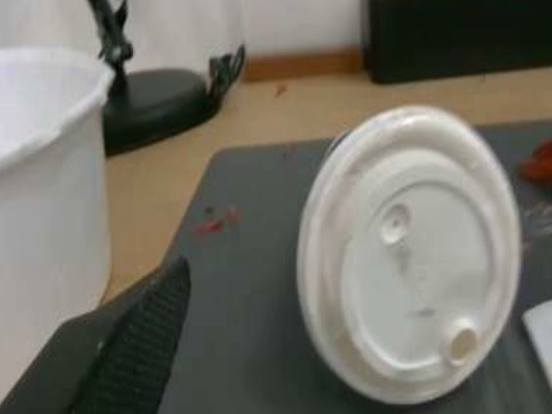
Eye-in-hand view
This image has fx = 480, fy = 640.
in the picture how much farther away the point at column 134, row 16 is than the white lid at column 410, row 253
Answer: ~19.1in
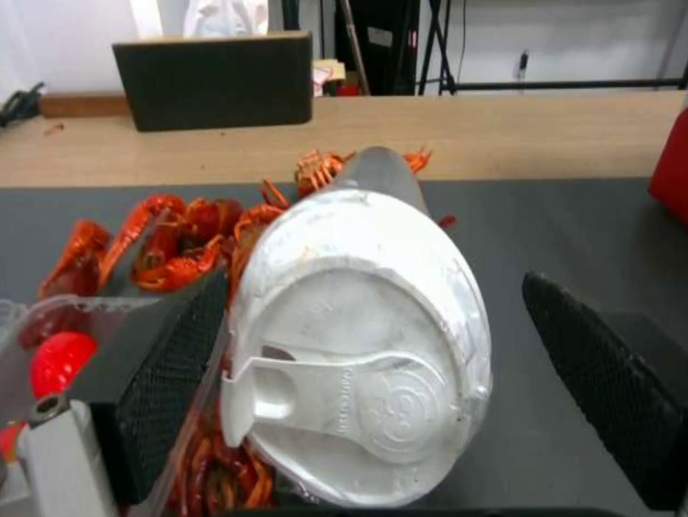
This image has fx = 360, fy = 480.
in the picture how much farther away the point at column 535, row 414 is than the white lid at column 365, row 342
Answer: ~2.1in
